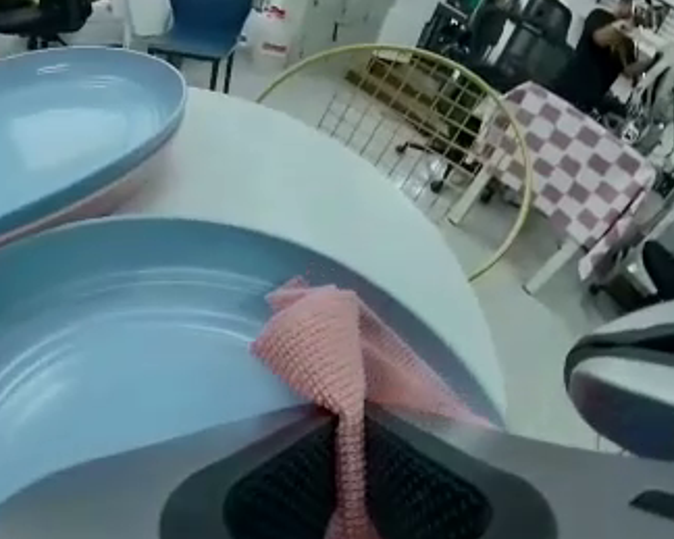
**How far does the camera sit from the pink cloth at (333,375)?
Options: 2.6 centimetres | 4.9 centimetres | 9.4 centimetres | 1.4 centimetres**
9.4 centimetres

**Please tell me the depth of the spot at (55,202) as seen from the camera.
Options: 1.9 centimetres | 6.2 centimetres | 3.5 centimetres | 11.2 centimetres**
11.2 centimetres

**Give me the depth of the spot at (508,138).
Options: 226.3 centimetres | 113.2 centimetres**
113.2 centimetres

**I need to know: is the spot at (598,127) nearer the camera than the spot at (387,148) is?
Options: Yes | No**
Yes

**Report the point-to-point distance between the spot at (387,148) and the pink cloth at (333,375).
Options: 145.5 centimetres | 206.9 centimetres | 102.3 centimetres**
206.9 centimetres

**Does the spot at (269,26) lie farther from the camera than the spot at (352,28)?
Options: No | Yes**
No

